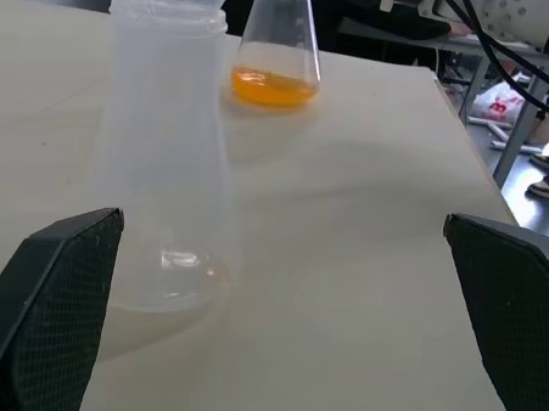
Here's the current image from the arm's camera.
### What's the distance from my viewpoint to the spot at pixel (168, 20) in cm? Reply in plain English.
Around 16 centimeters.

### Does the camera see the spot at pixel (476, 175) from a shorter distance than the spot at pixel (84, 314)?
No.

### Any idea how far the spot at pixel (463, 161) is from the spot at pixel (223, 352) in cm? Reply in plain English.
34 centimeters or so.

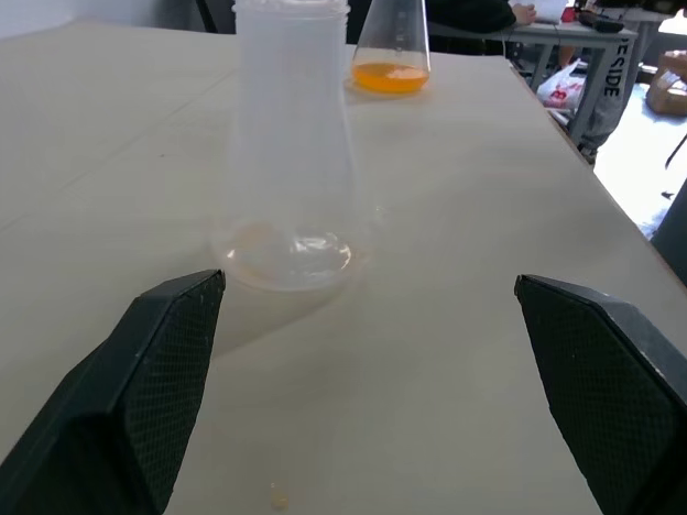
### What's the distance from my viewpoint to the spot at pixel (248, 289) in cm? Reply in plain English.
Around 22 centimeters.

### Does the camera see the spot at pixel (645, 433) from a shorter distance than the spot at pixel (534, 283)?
Yes.

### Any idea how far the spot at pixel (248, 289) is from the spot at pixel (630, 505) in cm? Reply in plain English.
19 centimeters or so.

